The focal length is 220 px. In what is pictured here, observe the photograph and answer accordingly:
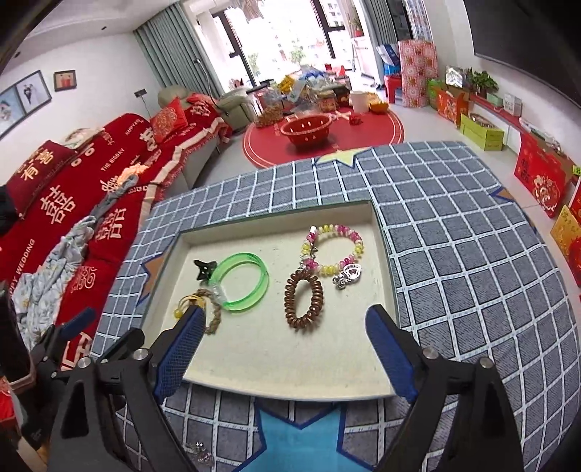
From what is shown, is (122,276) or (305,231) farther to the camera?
(122,276)

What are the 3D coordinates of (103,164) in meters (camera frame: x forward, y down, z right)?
(1.222, -0.654, -1.413)

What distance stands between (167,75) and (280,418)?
12.331 ft

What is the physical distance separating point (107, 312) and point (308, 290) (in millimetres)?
393

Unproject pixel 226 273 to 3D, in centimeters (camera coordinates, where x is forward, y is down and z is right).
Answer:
(28.6, 3.3, -7.6)

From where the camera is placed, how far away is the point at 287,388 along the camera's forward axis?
177 millimetres

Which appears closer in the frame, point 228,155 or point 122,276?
point 122,276

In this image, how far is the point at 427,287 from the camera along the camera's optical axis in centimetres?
19.4

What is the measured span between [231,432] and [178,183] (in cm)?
141.4

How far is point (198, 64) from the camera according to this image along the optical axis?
2159 mm

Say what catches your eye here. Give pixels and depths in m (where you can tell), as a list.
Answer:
- yellow bead hair tie (185,305)
- shallow box tray (276,390)
- braided brown bracelet (216,316)
- silver charm (349,276): 0.227 m
- green bangle (243,281)
- pink-yellow bead bracelet (334,251)

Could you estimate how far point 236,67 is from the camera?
326.8 cm

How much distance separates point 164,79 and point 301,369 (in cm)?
374.6

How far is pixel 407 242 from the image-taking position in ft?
0.77

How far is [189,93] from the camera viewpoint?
7.182 feet

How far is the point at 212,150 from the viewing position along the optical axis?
6.279ft

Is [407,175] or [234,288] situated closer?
[234,288]

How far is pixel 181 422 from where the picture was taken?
17.3 cm
